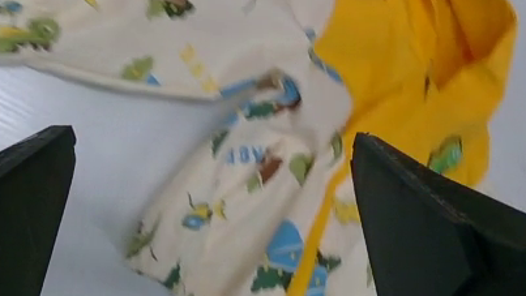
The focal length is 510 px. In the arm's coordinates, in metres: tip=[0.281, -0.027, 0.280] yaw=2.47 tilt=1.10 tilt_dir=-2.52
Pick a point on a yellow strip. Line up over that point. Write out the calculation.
Yellow strip: at (316, 256)
Spot straight below the gripper: (50, 150)
Error right in the image: about 0.208 m
Error up in the image: about -0.085 m
Image right, in the arm's axes = (cos(yaw), sin(yaw)) = (cos(2.47), sin(2.47)) = (-0.783, 0.622)
Image up, in the arm's axes = (-sin(yaw), cos(yaw)) = (-0.622, -0.783)
Move = error right * image right + error up * image up = 0.208 * (-0.783, 0.622) + (-0.085) * (-0.622, -0.783) = (-0.110, 0.196) m
Target = tip + move = (0.281, -0.027) + (-0.110, 0.196) = (0.171, 0.169) m
Length of the move = sqrt((-0.110)^2 + 0.196^2) = 0.225 m
Lined up already (within 0.02 m)? 0.225 >= 0.02, so no
